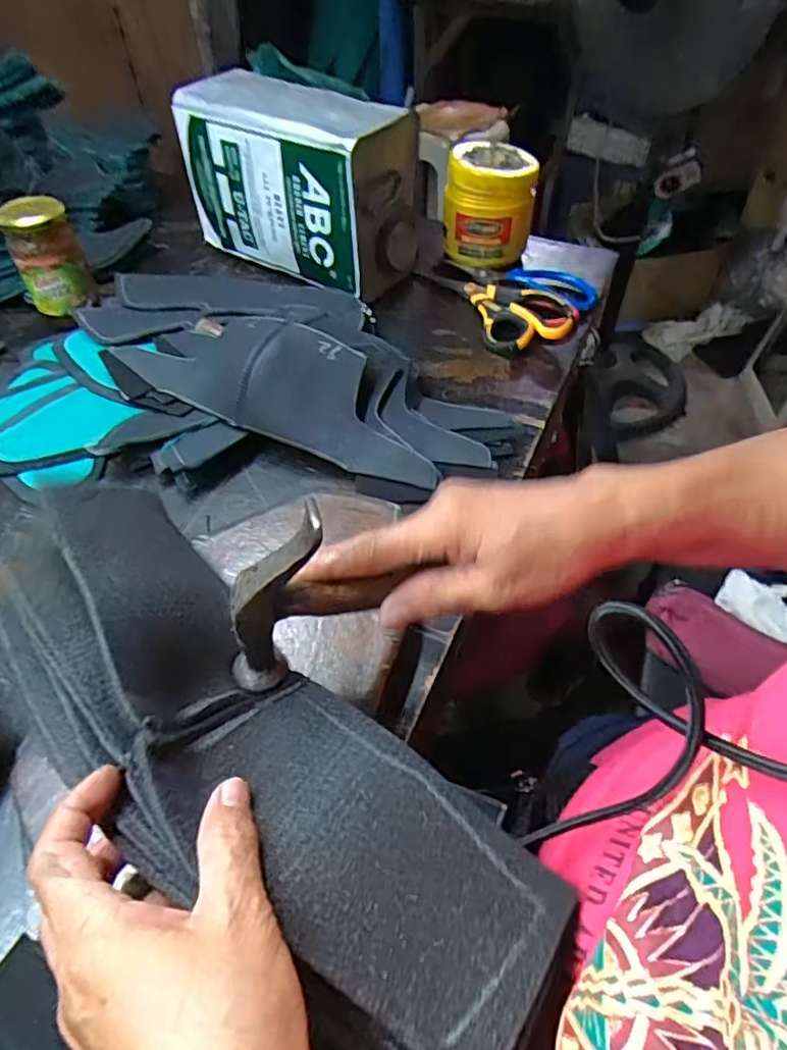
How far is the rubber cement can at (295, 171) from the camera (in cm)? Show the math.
Endpoints: (184, 160), (419, 162)
True size ≈ 25.0 cm
Apparent size = √((419 - 184)² + (162 - 160)²) = 235 px
Focal length ≈ 620 px
Distance from the camera = focal length × true size / apparent size = 620 × 25.0 / 235 = 66.0 cm
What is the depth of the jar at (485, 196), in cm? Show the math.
Endpoints: (489, 141), (489, 269)
True size ≈ 14.0 cm
Apparent size = 269 - 141 = 128 px
Distance from the camera = focal length × true size / apparent size = 620 × 14.0 / 128 = 67.8 cm
